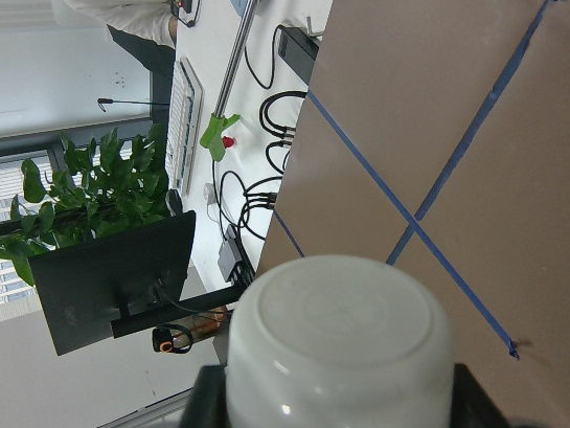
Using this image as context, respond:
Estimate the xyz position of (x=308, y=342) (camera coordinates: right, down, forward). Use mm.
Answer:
(6, 31, 117)

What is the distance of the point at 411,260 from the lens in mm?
541

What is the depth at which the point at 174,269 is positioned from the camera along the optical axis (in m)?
1.12

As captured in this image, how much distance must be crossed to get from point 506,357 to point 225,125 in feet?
2.29

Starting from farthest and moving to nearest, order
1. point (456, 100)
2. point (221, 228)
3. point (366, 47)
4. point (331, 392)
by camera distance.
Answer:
point (221, 228)
point (366, 47)
point (456, 100)
point (331, 392)

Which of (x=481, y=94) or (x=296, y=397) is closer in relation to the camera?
(x=296, y=397)

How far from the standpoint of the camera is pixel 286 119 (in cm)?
84.1

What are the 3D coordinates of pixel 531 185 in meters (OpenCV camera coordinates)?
(0.199, -0.023, 0.388)

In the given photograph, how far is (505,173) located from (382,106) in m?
0.16

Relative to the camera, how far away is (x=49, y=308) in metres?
1.02

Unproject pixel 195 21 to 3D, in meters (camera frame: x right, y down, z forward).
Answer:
(-0.207, -0.444, 1.124)

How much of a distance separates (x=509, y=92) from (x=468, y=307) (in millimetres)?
213

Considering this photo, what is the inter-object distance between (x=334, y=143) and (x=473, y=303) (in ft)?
0.85

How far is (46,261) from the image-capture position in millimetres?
890

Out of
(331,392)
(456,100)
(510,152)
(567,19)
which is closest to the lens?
(331,392)

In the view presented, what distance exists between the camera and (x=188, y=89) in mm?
1201

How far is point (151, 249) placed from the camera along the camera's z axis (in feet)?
3.34

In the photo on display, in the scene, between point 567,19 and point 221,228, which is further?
point 221,228

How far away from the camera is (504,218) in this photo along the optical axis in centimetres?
41.9

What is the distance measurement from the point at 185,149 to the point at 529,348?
1086 millimetres

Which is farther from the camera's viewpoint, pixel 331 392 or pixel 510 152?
pixel 510 152

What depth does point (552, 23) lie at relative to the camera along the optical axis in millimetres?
343

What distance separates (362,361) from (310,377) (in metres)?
0.01
